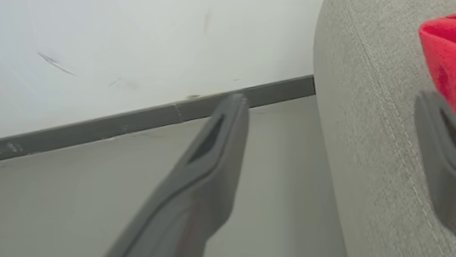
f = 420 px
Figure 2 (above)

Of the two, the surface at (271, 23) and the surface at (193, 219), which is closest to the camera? the surface at (193, 219)
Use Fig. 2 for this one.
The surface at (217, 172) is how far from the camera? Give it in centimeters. approx. 8.7 centimetres
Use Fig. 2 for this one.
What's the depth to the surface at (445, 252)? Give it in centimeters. approx. 18.0 centimetres
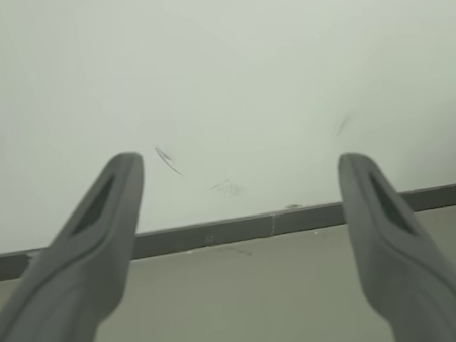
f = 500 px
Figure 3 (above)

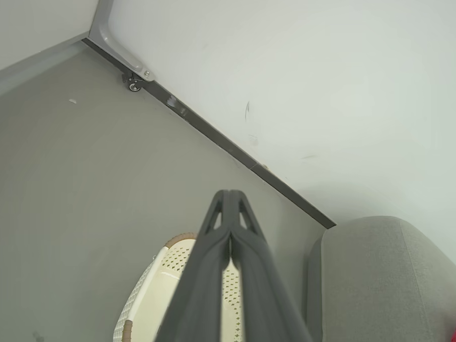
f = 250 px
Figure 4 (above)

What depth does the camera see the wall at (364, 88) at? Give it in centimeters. approx. 64.7 centimetres
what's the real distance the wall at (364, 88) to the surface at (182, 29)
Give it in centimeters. approx. 52.7 centimetres
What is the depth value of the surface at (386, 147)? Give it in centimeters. approx. 73.8 centimetres
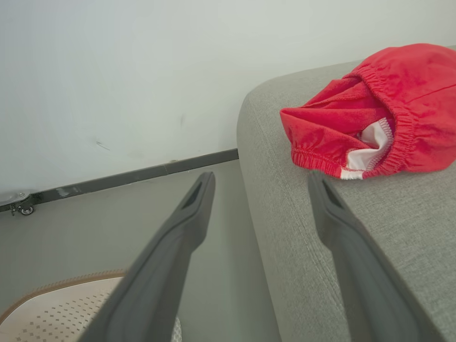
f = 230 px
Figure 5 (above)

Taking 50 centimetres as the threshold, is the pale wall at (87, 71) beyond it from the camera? yes
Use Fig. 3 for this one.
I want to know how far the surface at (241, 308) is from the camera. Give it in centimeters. approx. 72.6 centimetres
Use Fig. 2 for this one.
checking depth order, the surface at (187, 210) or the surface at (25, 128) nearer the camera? the surface at (187, 210)
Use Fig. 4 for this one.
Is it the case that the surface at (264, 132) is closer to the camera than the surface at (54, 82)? no
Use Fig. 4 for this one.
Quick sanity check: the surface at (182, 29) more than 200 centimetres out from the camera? no
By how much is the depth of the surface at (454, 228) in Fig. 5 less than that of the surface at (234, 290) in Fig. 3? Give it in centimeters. 58.6 centimetres
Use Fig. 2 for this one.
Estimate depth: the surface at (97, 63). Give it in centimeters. approx. 77.8 centimetres
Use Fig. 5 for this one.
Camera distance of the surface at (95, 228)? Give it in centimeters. approx. 74.4 centimetres
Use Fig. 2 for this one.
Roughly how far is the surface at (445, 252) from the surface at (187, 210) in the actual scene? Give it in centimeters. approx. 15.1 centimetres
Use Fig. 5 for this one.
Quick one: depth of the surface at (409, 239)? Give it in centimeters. approx. 16.8 centimetres
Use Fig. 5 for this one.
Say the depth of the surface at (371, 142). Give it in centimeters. approx. 21.7 centimetres
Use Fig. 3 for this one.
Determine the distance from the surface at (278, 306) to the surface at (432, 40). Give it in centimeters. approx. 43.7 centimetres
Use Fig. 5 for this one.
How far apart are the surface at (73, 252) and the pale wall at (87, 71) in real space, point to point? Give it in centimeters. approx. 49.9 centimetres
